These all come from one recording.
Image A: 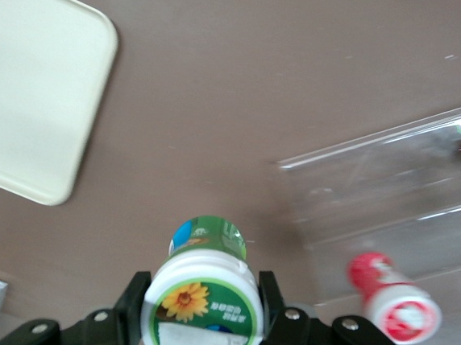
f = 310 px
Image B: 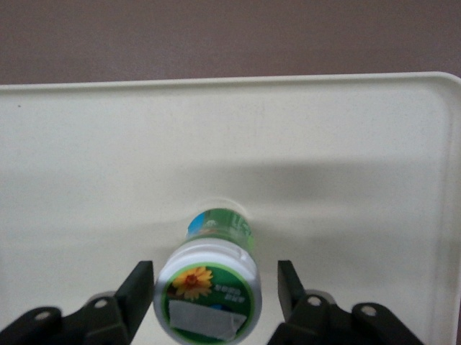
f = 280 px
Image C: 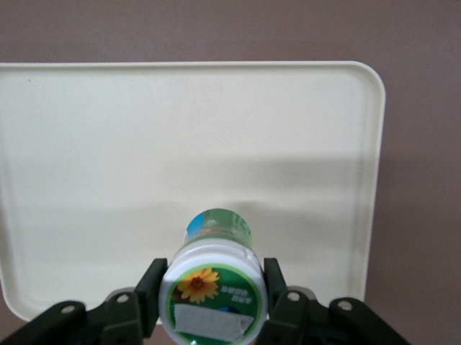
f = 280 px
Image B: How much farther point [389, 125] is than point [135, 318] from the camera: 8.6 cm.
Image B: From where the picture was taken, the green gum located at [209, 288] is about 13.0 cm away.
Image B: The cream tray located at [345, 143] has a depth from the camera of 20.6 cm.
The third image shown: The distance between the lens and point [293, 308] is 9.7 cm.
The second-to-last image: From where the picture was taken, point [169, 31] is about 19.8 cm away.
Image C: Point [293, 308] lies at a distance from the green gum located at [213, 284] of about 4.3 cm.
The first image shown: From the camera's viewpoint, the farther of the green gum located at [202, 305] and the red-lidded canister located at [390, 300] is the red-lidded canister.
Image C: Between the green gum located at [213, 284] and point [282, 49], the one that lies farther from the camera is point [282, 49].
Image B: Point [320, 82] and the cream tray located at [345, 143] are 4.8 cm apart.
